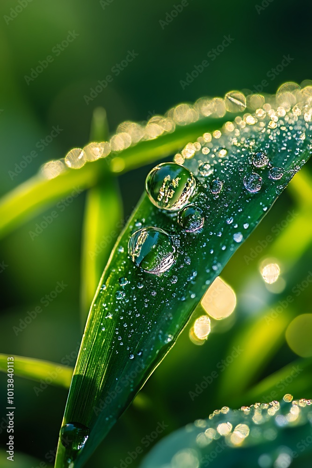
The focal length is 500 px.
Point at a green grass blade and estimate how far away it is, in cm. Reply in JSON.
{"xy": [99, 236], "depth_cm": 4.7}
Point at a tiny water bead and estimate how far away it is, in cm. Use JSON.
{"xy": [170, 186], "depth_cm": 3.7}
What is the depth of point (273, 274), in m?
0.048
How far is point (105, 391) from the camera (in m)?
0.032
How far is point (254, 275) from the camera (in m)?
0.049
